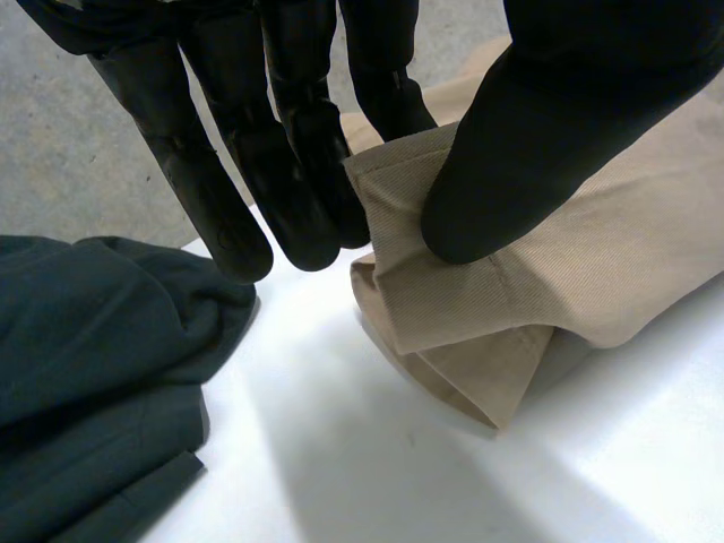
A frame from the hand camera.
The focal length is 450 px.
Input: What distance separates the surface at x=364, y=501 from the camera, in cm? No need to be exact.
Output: Roughly 18 cm from the viewpoint.
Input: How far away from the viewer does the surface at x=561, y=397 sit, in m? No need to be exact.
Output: It's roughly 0.18 m from the lens.
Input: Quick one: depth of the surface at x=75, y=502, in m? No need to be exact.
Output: Its depth is about 0.21 m.
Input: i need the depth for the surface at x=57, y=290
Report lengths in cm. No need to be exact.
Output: I'd estimate 25 cm.
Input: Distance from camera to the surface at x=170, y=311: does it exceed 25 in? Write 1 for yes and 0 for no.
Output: 0
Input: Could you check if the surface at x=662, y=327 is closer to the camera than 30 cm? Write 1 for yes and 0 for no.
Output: 1
